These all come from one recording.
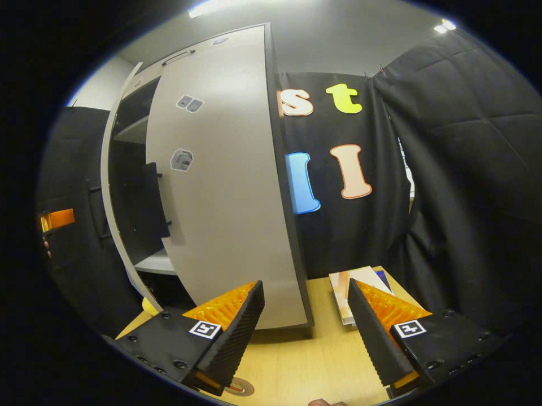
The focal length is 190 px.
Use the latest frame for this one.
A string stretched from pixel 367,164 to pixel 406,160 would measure 0.233 meters.
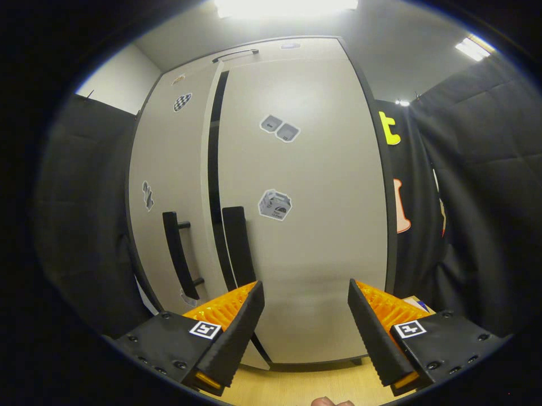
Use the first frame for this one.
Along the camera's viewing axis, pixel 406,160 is 0.742 meters out.
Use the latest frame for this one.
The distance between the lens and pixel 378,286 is 0.227 meters.
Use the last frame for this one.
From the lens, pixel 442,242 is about 0.654 meters away.
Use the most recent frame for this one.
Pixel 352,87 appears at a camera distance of 0.229 meters.
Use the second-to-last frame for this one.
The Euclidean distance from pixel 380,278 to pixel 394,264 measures 0.519 meters.
